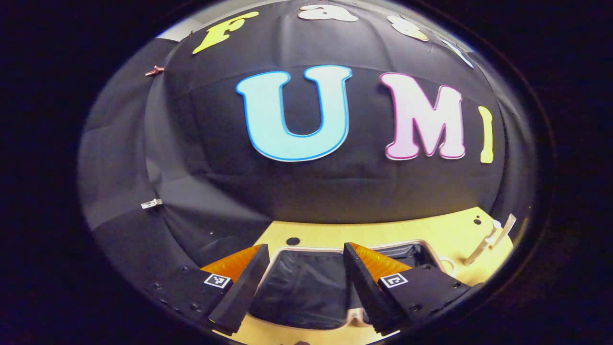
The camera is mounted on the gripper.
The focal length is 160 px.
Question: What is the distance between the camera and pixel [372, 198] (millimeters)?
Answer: 491 millimeters

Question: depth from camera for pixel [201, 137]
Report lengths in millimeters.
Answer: 455 millimeters

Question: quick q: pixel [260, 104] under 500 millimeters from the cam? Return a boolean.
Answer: True

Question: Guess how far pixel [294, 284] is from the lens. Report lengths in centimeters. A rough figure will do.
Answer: 31 centimeters

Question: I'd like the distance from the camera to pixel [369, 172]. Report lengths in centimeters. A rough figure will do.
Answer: 44 centimeters

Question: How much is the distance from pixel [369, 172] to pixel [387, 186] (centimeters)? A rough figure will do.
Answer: 9 centimeters

